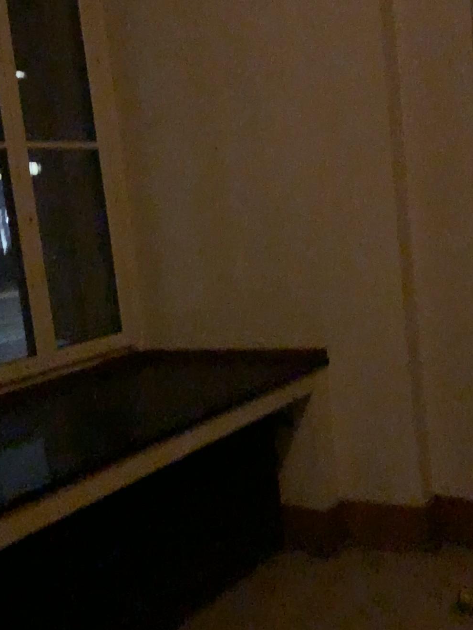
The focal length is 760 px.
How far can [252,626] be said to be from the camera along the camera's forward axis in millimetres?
2986

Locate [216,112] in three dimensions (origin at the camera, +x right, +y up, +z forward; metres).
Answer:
(-0.10, 0.98, 3.62)

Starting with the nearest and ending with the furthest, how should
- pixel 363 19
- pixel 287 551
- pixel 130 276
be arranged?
1. pixel 363 19
2. pixel 287 551
3. pixel 130 276

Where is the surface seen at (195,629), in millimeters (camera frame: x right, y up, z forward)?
(-162, -1237, 3014)

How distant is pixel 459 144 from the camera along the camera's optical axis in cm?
324

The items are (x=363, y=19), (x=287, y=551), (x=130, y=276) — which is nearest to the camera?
(x=363, y=19)

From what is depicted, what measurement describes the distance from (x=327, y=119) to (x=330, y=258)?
63cm

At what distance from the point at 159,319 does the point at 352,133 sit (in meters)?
1.40

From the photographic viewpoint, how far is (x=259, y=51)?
3.45 meters

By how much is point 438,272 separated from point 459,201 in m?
0.33

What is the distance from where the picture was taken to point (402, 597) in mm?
3063

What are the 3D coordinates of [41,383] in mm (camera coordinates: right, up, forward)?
(-889, -312, 3475)

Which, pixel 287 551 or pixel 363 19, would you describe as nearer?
pixel 363 19

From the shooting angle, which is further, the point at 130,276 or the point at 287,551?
the point at 130,276

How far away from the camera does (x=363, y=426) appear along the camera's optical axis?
139 inches

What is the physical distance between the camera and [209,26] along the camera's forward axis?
355 cm

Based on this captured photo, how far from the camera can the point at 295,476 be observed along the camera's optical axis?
358 centimetres

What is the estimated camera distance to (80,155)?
3903 millimetres

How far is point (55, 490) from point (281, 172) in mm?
1857

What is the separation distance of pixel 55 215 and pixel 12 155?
2.84 ft

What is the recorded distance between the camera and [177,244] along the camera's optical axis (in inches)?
152

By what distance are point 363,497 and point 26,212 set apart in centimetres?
201
